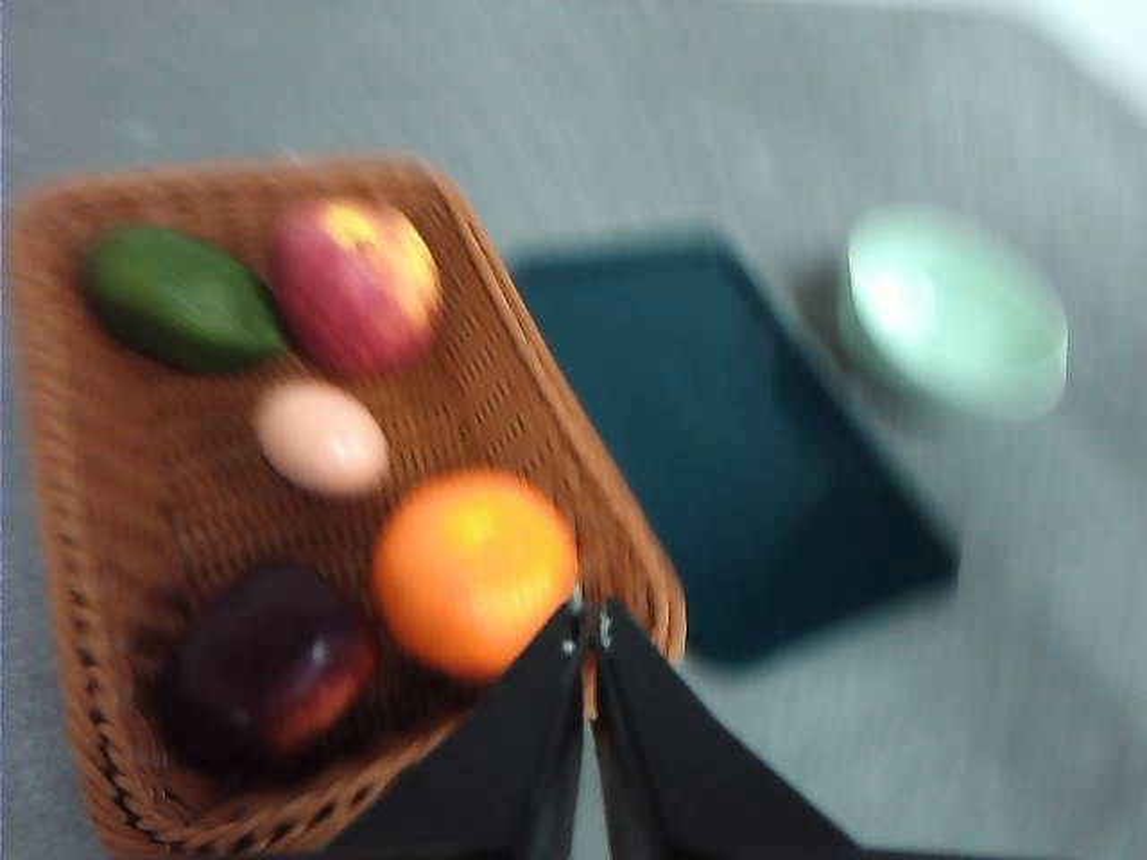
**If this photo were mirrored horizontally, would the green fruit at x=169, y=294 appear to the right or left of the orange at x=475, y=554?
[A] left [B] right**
B

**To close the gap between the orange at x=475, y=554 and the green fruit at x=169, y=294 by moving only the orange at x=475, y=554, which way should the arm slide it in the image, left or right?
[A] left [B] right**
A

